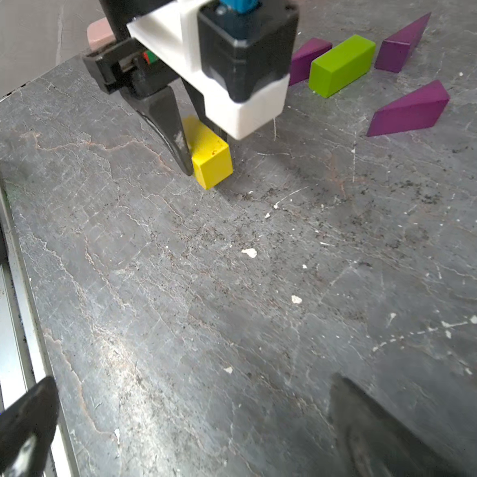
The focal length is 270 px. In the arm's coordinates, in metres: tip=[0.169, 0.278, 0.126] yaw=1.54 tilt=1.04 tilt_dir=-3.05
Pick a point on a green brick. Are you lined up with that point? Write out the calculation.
Green brick: pixel (342, 64)
Going straight down, the gripper lands at: (233, 403)
Gap right in the image: about 0.132 m
Gap up in the image: about 0.283 m
Image right, in the arm's axes = (cos(yaw), sin(yaw)) = (cos(1.54), sin(1.54)) = (0.031, 1.000)
Image up, in the arm's axes = (-sin(yaw), cos(yaw)) = (-1.000, 0.031)
Move = gap right * image right + gap up * image up = 0.132 * (0.031, 1.000) + 0.283 * (-1.000, 0.031) = (-0.279, 0.141) m
New position = tip + move = (0.169, 0.278) + (-0.279, 0.141) = (-0.110, 0.419) m
Distance to move = sqrt((-0.279)^2 + 0.141^2) = 0.313 m
Lined up (within 0.02 m)? 0.313 >= 0.02, so no
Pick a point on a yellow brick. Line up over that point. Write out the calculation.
Yellow brick: pixel (209, 149)
Going straight down, the gripper lands at: (233, 403)
Gap right in the image: about -0.004 m
Gap up in the image: about 0.162 m
Image right, in the arm's axes = (cos(yaw), sin(yaw)) = (cos(1.54), sin(1.54)) = (0.031, 1.000)
Image up, in the arm's axes = (-sin(yaw), cos(yaw)) = (-1.000, 0.031)
Move = gap right * image right + gap up * image up = -0.004 * (0.031, 1.000) + 0.162 * (-1.000, 0.031) = (-0.162, 0.001) m
New position = tip + move = (0.169, 0.278) + (-0.162, 0.001) = (0.007, 0.279) m
Distance to move = sqrt((-0.162)^2 + 0.001^2) = 0.162 m
Lined up before moving (within 0.02 m)? 0.162 >= 0.02, so no
